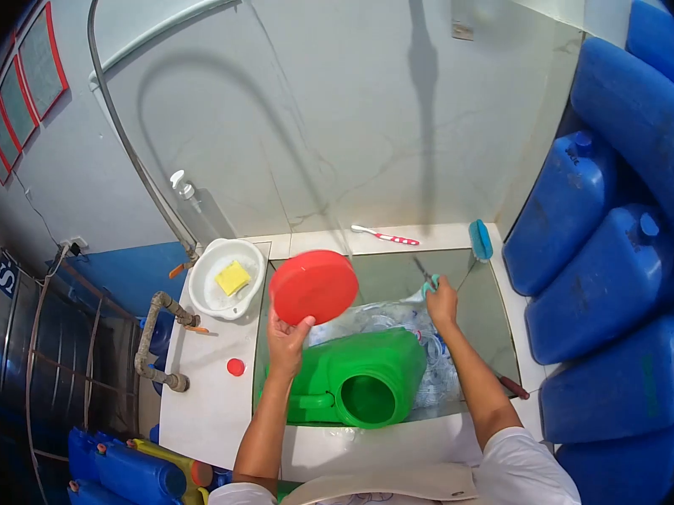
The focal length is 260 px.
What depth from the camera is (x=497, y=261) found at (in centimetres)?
59.2

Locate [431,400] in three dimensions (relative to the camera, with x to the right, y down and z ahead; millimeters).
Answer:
(310, 498, 722)

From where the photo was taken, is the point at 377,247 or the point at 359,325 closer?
the point at 377,247

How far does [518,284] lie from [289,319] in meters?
0.533

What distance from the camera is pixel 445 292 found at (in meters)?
0.494

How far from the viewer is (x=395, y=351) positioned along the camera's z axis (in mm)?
487

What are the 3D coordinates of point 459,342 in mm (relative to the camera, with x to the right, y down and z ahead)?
(220, 164, 412)

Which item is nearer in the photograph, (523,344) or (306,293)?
(306,293)

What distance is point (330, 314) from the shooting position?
367 millimetres

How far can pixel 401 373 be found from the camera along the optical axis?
42.6cm

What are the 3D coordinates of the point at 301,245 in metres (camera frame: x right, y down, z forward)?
(-0.092, -0.017, 0.680)

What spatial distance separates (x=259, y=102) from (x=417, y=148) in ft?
1.076

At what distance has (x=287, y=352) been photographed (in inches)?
13.68

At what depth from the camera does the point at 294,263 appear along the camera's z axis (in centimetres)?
33.2

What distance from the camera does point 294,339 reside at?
0.352 m

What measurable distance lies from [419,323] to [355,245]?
0.429 meters

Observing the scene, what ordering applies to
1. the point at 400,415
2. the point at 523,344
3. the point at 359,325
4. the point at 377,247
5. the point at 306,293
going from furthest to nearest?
the point at 359,325, the point at 377,247, the point at 523,344, the point at 400,415, the point at 306,293

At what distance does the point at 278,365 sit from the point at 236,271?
1.130 ft

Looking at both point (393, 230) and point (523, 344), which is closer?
point (523, 344)

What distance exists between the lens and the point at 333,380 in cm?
45.4

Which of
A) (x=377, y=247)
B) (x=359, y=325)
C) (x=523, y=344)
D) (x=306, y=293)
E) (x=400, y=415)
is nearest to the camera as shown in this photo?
(x=306, y=293)

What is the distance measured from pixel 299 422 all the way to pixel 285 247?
450 millimetres

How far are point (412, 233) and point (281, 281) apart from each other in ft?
1.454
